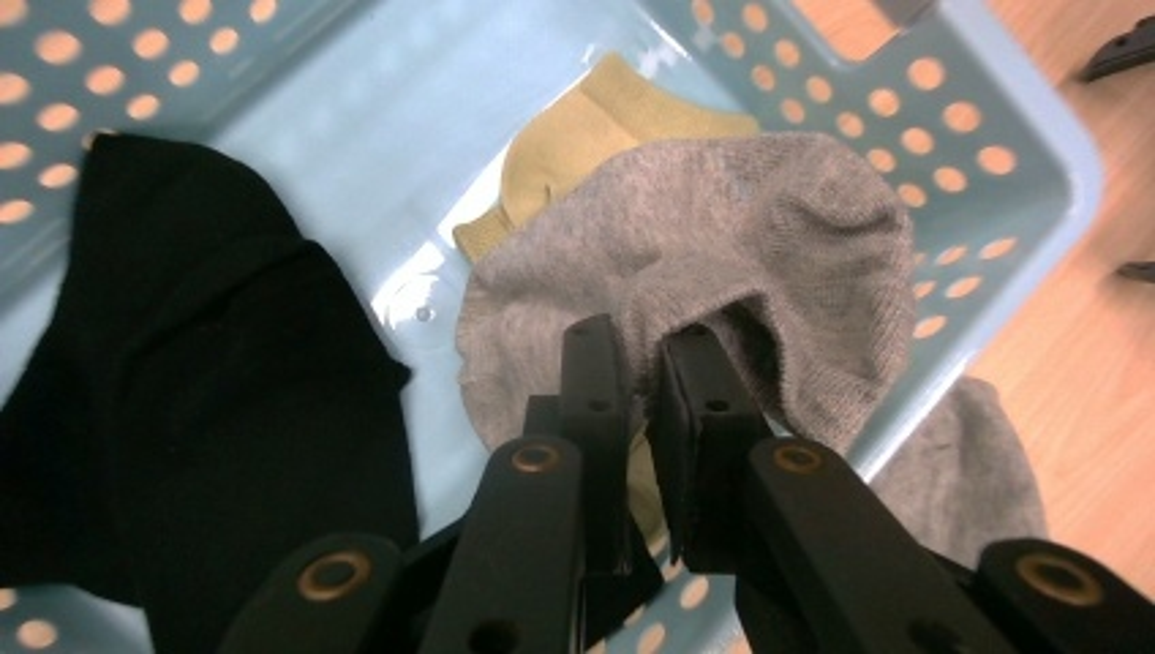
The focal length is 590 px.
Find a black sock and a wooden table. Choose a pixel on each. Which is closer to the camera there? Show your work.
Black sock: pixel (175, 369), depth ≈ 17.2 cm
Wooden table: pixel (1090, 410), depth ≈ 23.8 cm
Compare the depths: 17.2 < 23.8
Closer: black sock
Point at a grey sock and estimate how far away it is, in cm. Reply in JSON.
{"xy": [709, 260], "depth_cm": 12.1}
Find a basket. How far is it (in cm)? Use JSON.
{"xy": [1011, 151], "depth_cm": 15.2}
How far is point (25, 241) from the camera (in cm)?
17.1
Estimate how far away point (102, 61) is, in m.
0.15
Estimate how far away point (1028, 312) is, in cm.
23.6
